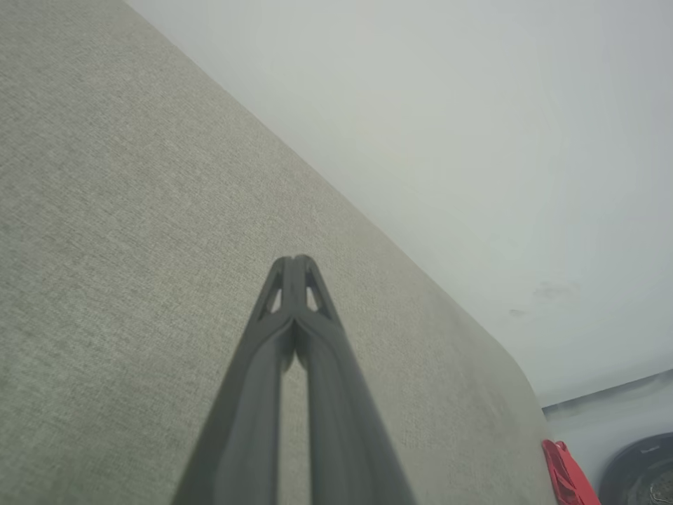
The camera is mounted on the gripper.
Point (x=657, y=393) has a depth from the camera of 38.5 inches.
Point (x=23, y=58) has a depth from the camera of 7.9 inches.
Point (x=604, y=309) has a depth from the camera of 35.0 inches.
Point (x=148, y=358) has a depth from the camera of 6.7 inches.
Point (x=442, y=264) has a depth from the camera of 32.3 inches.
